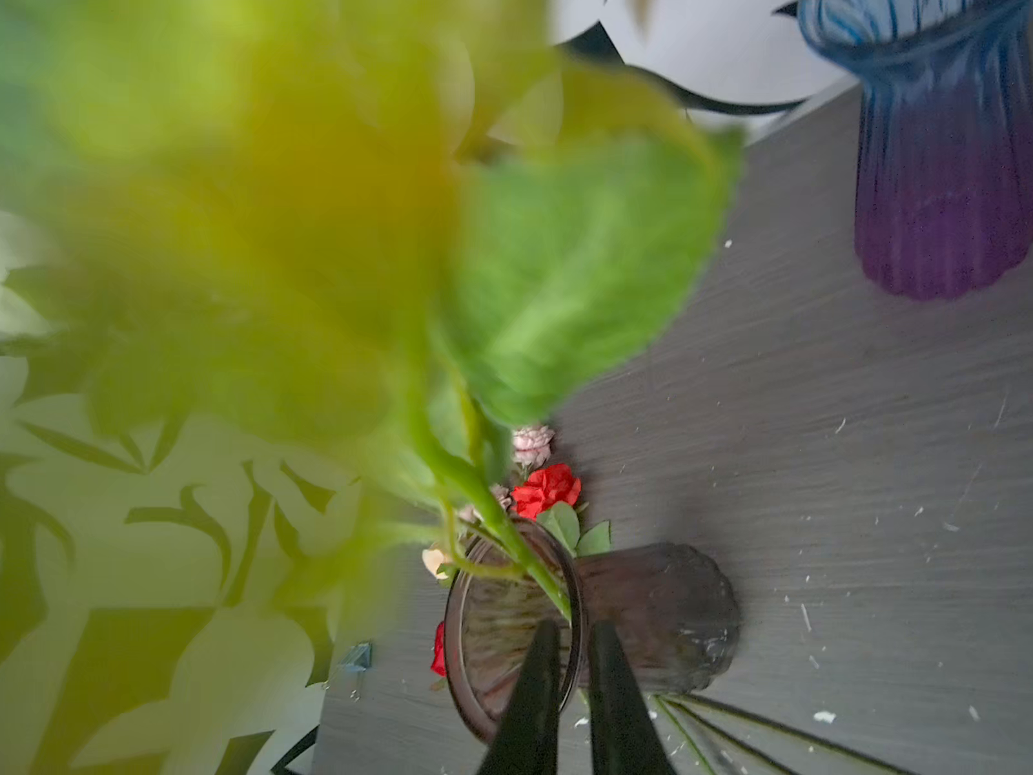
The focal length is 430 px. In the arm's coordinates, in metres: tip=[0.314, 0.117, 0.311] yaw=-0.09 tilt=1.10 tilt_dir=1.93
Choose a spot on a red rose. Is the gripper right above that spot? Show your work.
Red rose: pixel (554, 485)
Going straight down, the gripper lands at: (853, 625)
Gap right in the image ≈ -0.240 m
Gap up in the image ≈ 0.124 m
Image right, in the arm's axes = (cos(yaw), sin(yaw)) = (cos(-0.09), sin(-0.09)) = (0.996, -0.090)
Image up, in the arm's axes = (-sin(yaw), cos(yaw)) = (0.090, 0.996)
Move = gap right · image right + gap up · image up = -0.240 · (0.996, -0.090) + 0.124 · (0.090, 0.996) = (-0.228, 0.145) m
Target = tip + move = (0.314, 0.117) + (-0.228, 0.145) = (0.086, 0.262) m
Distance to move = √((-0.228)² + 0.145²) = 0.270 m
Lined up (within 0.02 m)? 0.270 ≥ 0.02, so no
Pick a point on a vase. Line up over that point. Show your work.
Vase: pixel (950, 197)
Going straight down, the gripper lands at: (853, 625)
Gap right in the image ≈ 0.120 m
Gap up in the image ≈ 0.204 m
Image right, in the arm's axes = (cos(yaw), sin(yaw)) = (cos(-0.09), sin(-0.09)) = (0.996, -0.090)
Image up, in the arm's axes = (-sin(yaw), cos(yaw)) = (0.090, 0.996)
Move = gap right · image right + gap up · image up = 0.120 · (0.996, -0.090) + 0.204 · (0.090, 0.996) = (0.138, 0.192) m
Target = tip + move = (0.314, 0.117) + (0.138, 0.192) = (0.452, 0.309) m
Distance to move = √(0.138² + 0.192²) = 0.236 m
Lined up before the move (within 0.02 m)? 0.236 ≥ 0.02, so no
